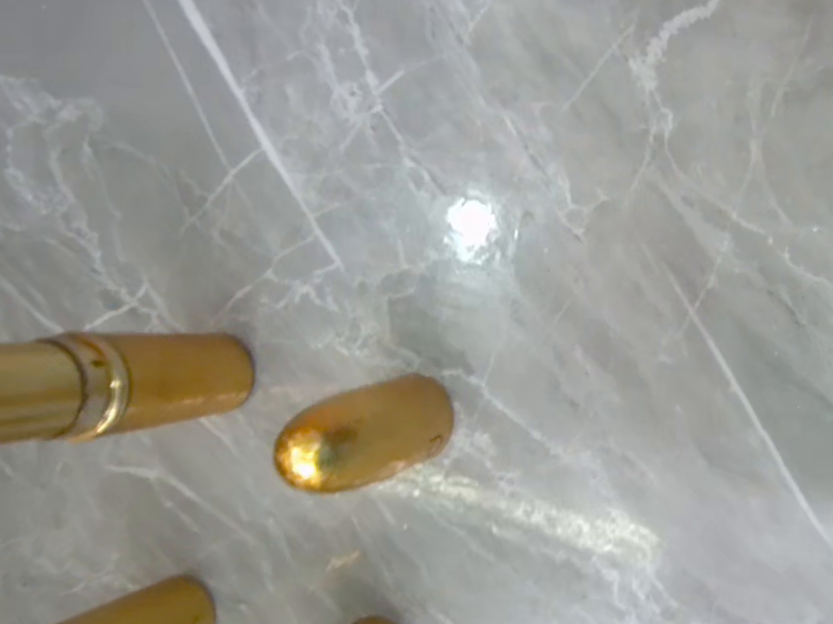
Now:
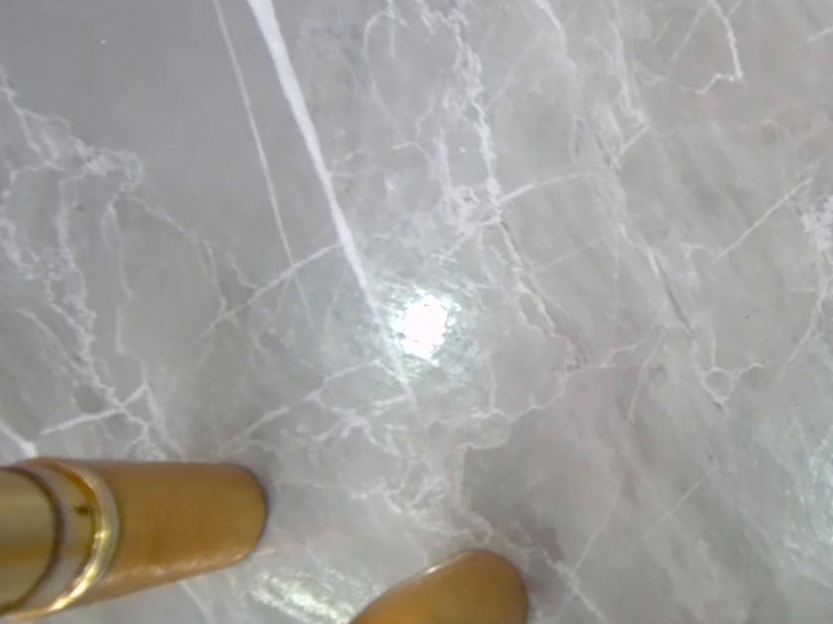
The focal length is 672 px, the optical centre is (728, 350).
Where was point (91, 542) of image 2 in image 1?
[109, 385]
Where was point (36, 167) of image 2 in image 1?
[24, 123]
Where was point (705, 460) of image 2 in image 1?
[572, 282]
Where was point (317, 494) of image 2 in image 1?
[287, 348]
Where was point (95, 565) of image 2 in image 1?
[117, 401]
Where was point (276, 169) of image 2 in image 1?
[200, 93]
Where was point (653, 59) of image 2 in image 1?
out of view
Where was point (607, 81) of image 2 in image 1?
out of view
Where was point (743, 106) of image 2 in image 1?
out of view
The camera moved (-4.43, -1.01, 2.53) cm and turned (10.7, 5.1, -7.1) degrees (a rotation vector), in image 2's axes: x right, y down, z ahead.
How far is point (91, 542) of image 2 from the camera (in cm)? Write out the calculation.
Match in image 1: (109, 385)
Lens distortion: small, but non-square pixels can throw off triangulation
Estimated depth ≈ 8.7 cm
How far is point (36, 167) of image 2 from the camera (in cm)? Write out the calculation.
Match in image 1: (24, 123)
Lens distortion: small, but non-square pixels can throw off triangulation
Estimated depth ≈ 13.1 cm
